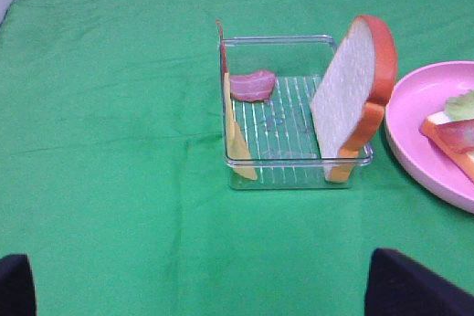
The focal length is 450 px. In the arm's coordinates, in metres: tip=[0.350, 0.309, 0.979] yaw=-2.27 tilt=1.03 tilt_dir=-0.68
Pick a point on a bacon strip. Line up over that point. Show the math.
Bacon strip: pixel (471, 134)
Going straight down, the gripper lands: below the picture
Offset right in the picture ≈ 0.261 m
Offset up in the picture ≈ 0.244 m
Picture right, in the arm's axes = (cos(yaw), sin(yaw)) = (cos(-2.27), sin(-2.27)) = (-0.644, -0.765)
Picture up, in the arm's axes = (-sin(yaw), cos(yaw)) = (0.765, -0.644)
Move = offset right × picture right + offset up × picture up = 0.261 × (-0.644, -0.765) + 0.244 × (0.765, -0.644) = (0.019, -0.357) m
Target = tip + move = (0.350, 0.309) + (0.019, -0.357) = (0.369, -0.048) m
Length of the move = √(0.019² + (-0.357)²) = 0.358 m
Lined up before the move (within 0.02 m)? 0.358 ≥ 0.02, so no
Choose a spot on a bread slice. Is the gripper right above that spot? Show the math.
Bread slice: pixel (353, 92)
Going straight down, the gripper lands: below the picture
Offset right in the picture ≈ 0.135 m
Offset up in the picture ≈ 0.245 m
Picture right, in the arm's axes = (cos(yaw), sin(yaw)) = (cos(-2.27), sin(-2.27)) = (-0.644, -0.765)
Picture up, in the arm's axes = (-sin(yaw), cos(yaw)) = (0.765, -0.644)
Move = offset right × picture right + offset up × picture up = 0.135 × (-0.644, -0.765) + 0.245 × (0.765, -0.644) = (0.100, -0.261) m
Target = tip + move = (0.350, 0.309) + (0.100, -0.261) = (0.450, 0.048) m
Length of the move = √(0.100² + (-0.261)²) = 0.280 m
Lined up (within 0.02 m)? 0.280 ≥ 0.02, so no
